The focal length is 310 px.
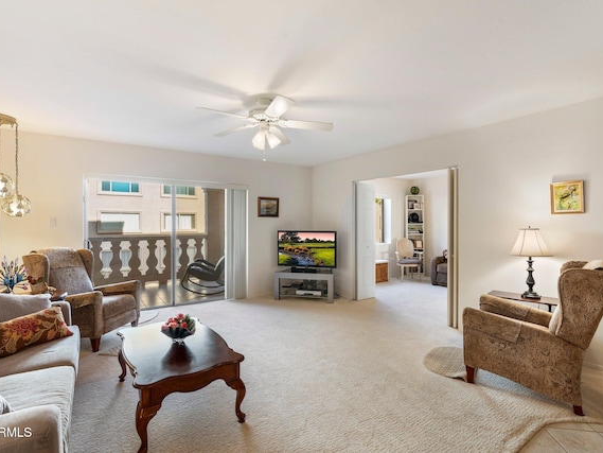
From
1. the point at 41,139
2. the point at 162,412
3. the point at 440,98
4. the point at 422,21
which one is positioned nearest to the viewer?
the point at 422,21

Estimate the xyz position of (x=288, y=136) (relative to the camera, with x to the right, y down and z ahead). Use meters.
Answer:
(-0.16, -1.11, 3.86)

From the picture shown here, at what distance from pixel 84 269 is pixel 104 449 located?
2.40 m

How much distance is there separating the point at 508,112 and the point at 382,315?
284cm

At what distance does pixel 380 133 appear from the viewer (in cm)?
381

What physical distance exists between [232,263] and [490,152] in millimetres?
3990

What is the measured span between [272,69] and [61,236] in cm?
355

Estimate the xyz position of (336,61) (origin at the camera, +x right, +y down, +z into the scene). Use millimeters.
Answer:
(230, -1097, 2080)

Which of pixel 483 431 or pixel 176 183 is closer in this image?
pixel 483 431

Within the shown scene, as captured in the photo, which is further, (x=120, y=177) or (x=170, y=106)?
(x=120, y=177)

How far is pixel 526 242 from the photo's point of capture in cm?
297

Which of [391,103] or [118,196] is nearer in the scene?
[391,103]

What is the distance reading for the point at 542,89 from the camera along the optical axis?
8.50ft

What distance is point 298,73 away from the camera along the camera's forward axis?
224 cm

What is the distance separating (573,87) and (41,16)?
368cm

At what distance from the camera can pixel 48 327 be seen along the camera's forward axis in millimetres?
2184

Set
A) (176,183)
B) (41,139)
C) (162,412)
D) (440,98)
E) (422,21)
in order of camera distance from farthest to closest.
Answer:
(176,183)
(41,139)
(440,98)
(162,412)
(422,21)

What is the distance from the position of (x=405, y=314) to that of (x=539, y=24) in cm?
359

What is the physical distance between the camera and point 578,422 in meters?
2.07

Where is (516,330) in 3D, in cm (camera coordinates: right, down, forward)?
(157, 76, 232)

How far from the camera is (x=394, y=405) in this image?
2.23 metres

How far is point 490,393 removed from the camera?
2410 millimetres

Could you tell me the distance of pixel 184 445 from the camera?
1.81 meters
